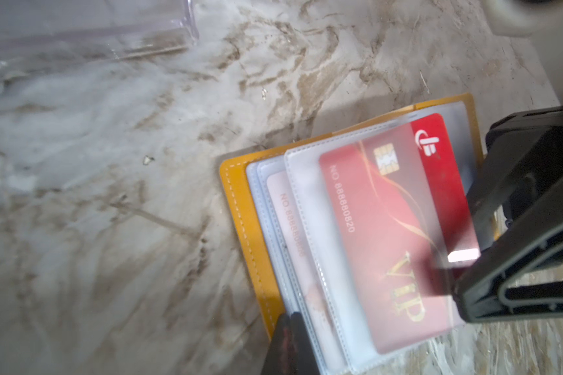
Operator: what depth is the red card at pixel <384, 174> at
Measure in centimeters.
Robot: Roughly 9.1 centimeters from the viewpoint.
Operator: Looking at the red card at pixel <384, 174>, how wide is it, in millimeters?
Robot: 54 millimeters, roughly.
